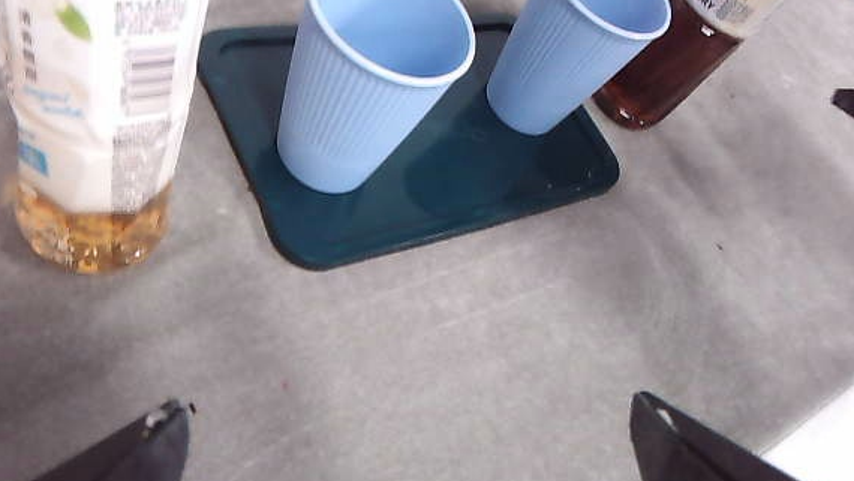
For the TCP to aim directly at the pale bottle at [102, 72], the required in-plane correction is 9 centimetres to the left and 5 centimetres up.
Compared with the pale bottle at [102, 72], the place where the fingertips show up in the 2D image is lower.
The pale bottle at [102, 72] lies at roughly 21 centimetres from the camera.
